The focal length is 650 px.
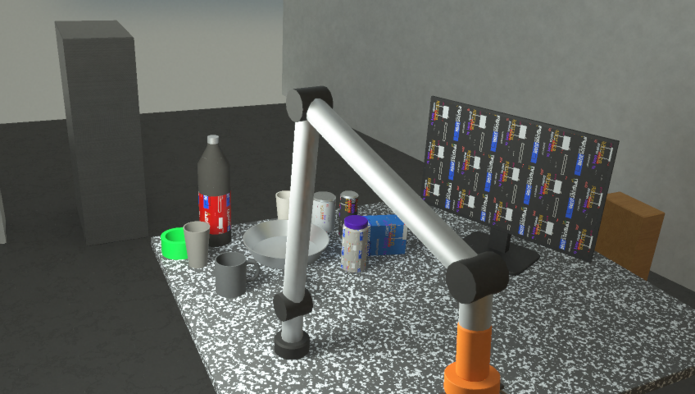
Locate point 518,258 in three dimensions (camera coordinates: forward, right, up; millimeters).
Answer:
(1837, 485, -175)

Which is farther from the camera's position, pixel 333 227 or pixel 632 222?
pixel 632 222

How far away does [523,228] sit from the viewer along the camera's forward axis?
5.878 ft

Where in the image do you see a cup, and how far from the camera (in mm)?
(197, 243), 1674 mm

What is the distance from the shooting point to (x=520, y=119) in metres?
1.71

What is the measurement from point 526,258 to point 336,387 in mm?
786

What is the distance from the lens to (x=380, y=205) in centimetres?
215.4

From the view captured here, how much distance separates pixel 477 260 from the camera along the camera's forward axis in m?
0.88

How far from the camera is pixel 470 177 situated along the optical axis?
6.095 ft

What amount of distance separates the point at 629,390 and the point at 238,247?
41.37 inches

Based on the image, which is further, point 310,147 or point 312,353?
point 312,353

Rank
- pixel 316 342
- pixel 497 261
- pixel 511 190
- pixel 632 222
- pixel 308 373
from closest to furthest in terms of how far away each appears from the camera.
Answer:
pixel 497 261 < pixel 308 373 < pixel 316 342 < pixel 511 190 < pixel 632 222

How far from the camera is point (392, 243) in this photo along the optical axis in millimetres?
1825

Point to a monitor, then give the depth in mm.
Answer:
(517, 180), 1764 mm

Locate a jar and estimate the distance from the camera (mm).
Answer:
(354, 244), 1691 mm

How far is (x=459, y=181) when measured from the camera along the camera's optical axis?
188.7 centimetres

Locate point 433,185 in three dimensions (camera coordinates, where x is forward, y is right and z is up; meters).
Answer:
(1.949, 0.260, 0.036)

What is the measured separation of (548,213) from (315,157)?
809 mm

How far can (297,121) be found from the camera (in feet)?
3.76

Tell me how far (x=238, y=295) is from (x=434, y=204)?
68.6cm
